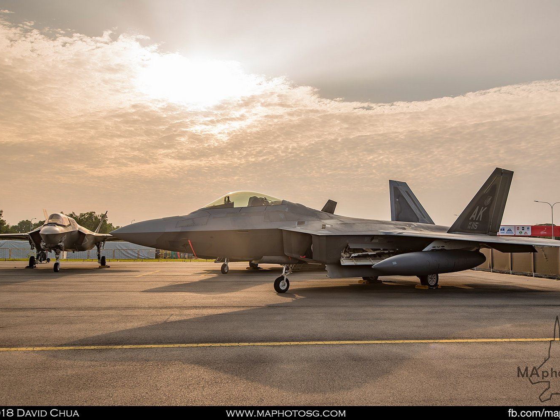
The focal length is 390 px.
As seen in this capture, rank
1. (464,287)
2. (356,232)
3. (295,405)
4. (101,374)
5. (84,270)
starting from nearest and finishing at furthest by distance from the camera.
(295,405), (101,374), (356,232), (464,287), (84,270)

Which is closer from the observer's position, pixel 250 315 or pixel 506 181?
pixel 250 315

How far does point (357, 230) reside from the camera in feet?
40.6

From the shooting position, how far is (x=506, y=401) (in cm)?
342

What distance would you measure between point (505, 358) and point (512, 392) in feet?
4.22

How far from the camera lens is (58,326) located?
673cm

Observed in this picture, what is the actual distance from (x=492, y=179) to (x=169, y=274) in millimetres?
15592

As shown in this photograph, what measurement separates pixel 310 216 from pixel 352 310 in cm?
469

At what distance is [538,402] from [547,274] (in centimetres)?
1813

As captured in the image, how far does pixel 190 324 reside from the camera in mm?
7009

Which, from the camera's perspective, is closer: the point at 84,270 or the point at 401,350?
the point at 401,350

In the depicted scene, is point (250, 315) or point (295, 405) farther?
point (250, 315)

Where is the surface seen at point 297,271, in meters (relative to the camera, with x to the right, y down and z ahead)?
(1.04, 3.64, 22.66)

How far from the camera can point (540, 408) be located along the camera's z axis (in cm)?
331

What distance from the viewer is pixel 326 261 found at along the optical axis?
11.7 m

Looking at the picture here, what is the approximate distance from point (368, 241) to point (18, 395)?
10345mm

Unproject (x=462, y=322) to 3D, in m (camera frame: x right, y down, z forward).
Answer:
(3.41, 2.11, 7.18)

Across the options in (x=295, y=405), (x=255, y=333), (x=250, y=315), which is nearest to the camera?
(x=295, y=405)

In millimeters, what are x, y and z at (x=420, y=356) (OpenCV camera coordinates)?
(1775, 1857, 4860)

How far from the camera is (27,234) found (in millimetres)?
23939

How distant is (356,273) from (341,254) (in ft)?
2.38

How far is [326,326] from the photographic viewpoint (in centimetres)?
680

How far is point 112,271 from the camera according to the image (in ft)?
71.6
